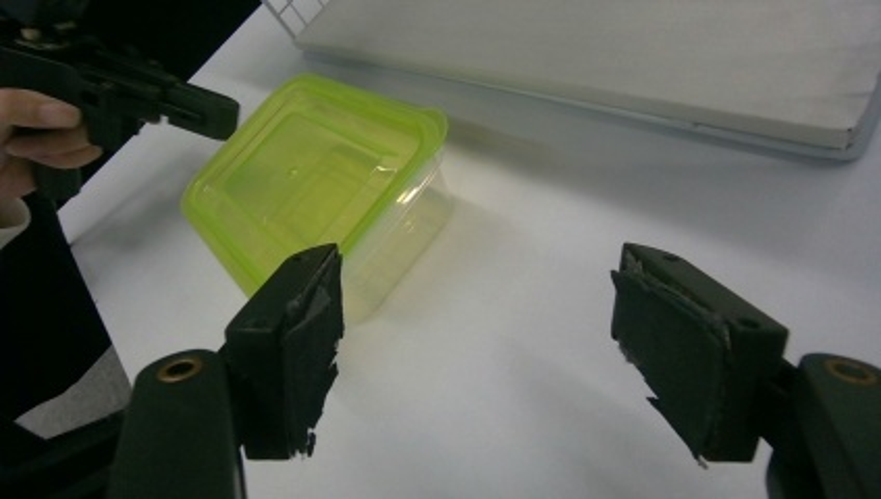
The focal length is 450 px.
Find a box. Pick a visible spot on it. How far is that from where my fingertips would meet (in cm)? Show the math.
Where the fingertips would meet: pixel (475, 275), depth ≈ 11.2 cm
Box: pixel (350, 140), depth ≈ 24.1 cm
Ahead = object depth - fingertip depth = 24.1 - 11.2 = 12.9 cm
Right of the fingertips ≈ -5.7 cm
Down from the fingertips ≈ -6.4 cm
Total distance = sqrt(ahead^2 + right^2 + down^2) = sqrt(12.9^2 + (-5.7)^2 + (-6.4)^2) = 15.5 cm
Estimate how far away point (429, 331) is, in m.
0.204
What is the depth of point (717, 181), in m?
0.179
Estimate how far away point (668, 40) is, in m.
0.207
